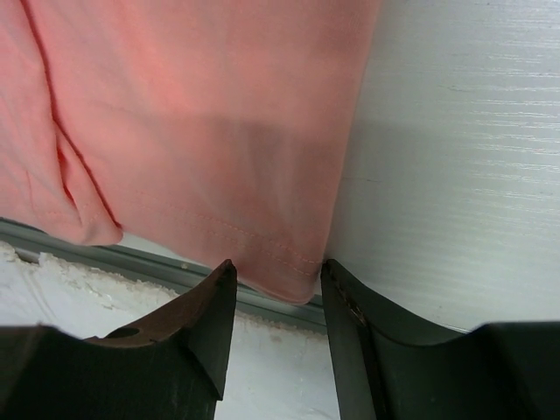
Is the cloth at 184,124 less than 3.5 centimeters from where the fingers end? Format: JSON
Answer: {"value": false}
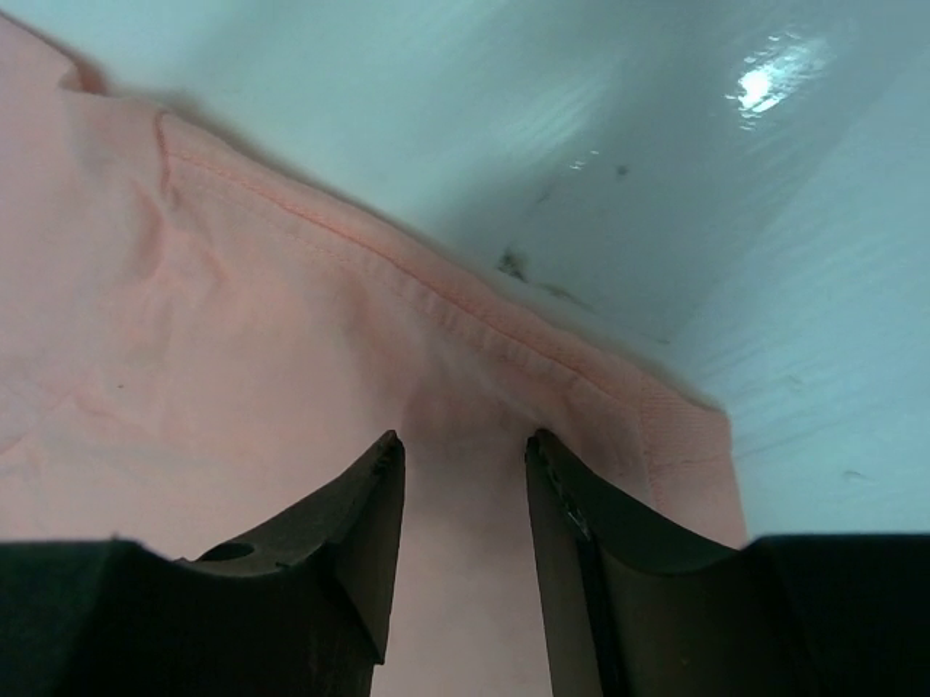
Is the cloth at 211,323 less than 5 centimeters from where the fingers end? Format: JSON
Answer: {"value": false}
